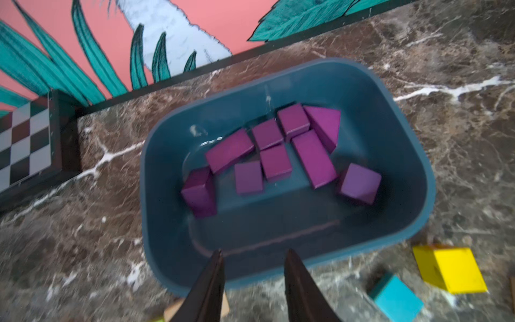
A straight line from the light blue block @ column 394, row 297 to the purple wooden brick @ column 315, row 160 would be 133 millimetres long.
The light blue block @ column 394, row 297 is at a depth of 160 millimetres.
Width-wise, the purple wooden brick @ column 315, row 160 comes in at 30 millimetres.
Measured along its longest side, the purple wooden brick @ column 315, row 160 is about 59 millimetres.
